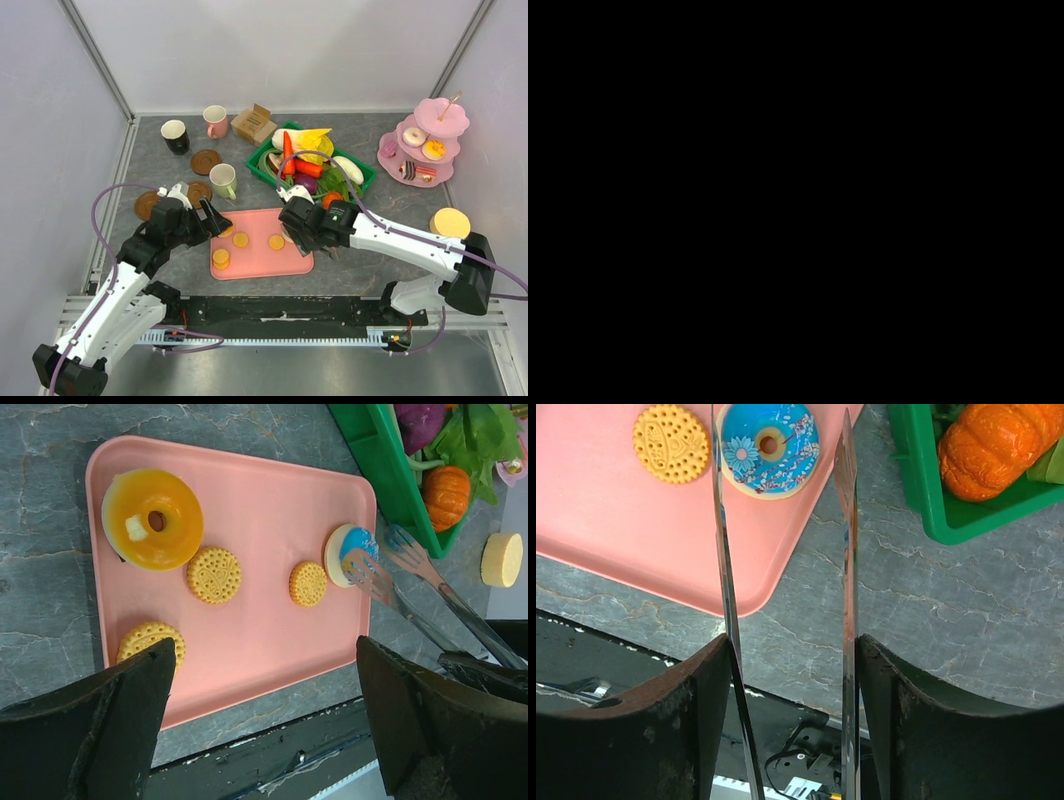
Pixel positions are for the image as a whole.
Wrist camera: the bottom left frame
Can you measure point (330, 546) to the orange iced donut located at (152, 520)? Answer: Looks like 7.4 inches.
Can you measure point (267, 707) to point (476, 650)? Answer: Looks like 22.8 inches.
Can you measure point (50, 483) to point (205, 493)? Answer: Looks like 4.2 inches.
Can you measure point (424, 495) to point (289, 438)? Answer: Looks like 7.4 inches.
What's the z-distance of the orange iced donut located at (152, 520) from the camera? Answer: About 8.6 inches.
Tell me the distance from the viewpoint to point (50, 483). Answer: I'd estimate 7.9 inches.
